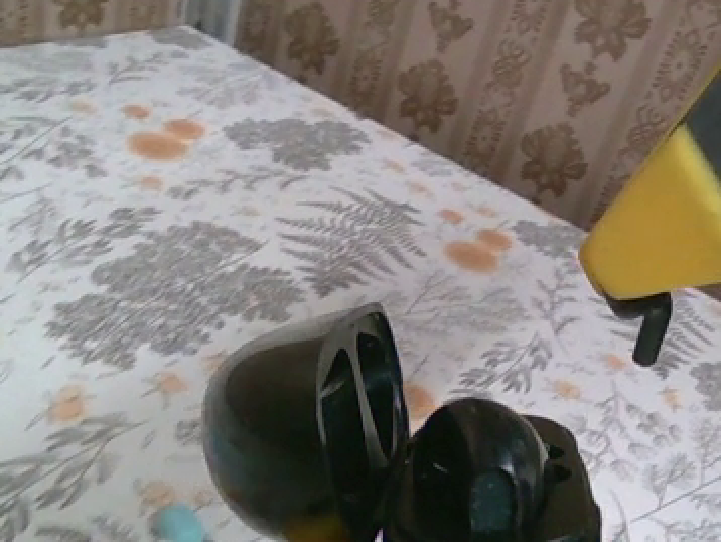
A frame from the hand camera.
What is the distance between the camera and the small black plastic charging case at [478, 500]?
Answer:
64 millimetres
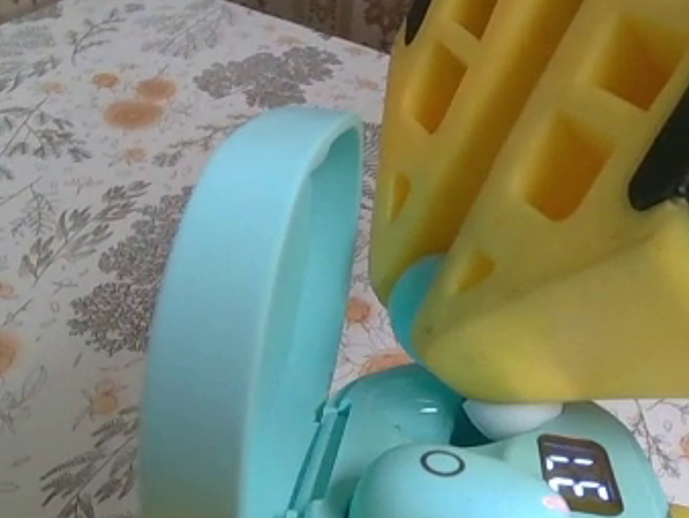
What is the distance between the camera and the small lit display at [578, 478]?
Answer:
83 millimetres
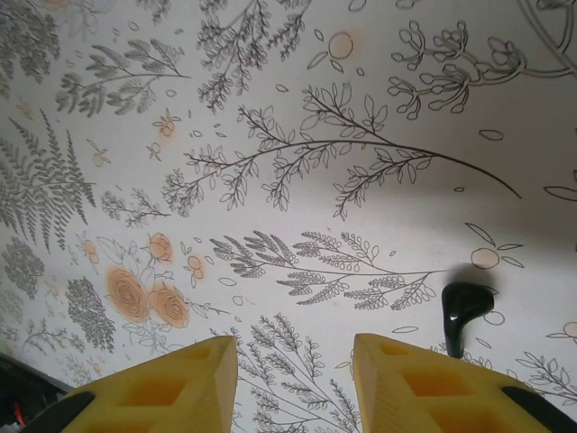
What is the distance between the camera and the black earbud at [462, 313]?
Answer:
119 millimetres
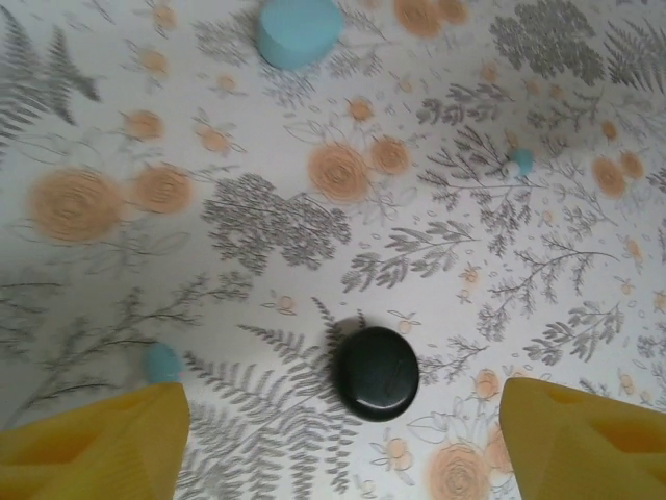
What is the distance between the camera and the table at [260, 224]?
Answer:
231 millimetres
